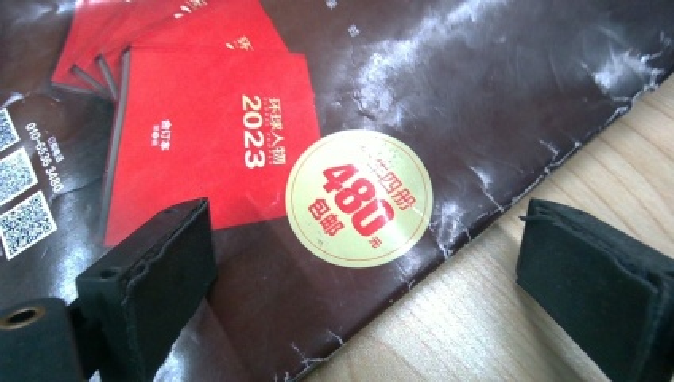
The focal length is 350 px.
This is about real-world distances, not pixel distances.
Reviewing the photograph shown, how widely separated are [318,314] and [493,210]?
2.23 inches

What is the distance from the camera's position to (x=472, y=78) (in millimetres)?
115

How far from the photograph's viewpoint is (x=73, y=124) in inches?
4.17

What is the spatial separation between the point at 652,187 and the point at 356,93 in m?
0.095

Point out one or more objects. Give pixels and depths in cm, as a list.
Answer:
- round yellow sticker [360,196]: 10.2 cm

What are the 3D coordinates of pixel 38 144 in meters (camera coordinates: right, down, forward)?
(-0.090, -0.014, 0.103)

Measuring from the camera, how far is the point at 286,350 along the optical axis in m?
0.087

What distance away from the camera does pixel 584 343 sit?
6.7 centimetres

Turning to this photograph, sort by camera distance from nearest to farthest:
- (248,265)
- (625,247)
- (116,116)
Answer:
(625,247)
(248,265)
(116,116)

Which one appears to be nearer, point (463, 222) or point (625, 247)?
point (625, 247)

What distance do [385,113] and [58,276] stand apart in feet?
0.337

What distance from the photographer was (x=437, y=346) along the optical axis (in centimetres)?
8.9

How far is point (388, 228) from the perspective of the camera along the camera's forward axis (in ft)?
0.320

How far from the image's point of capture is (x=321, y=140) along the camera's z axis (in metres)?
0.112

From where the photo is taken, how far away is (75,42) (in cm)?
12.5

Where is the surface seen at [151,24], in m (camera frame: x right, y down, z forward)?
(-0.069, -0.062, 0.128)

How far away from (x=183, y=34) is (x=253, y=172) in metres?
0.068

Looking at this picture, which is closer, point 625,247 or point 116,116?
point 625,247
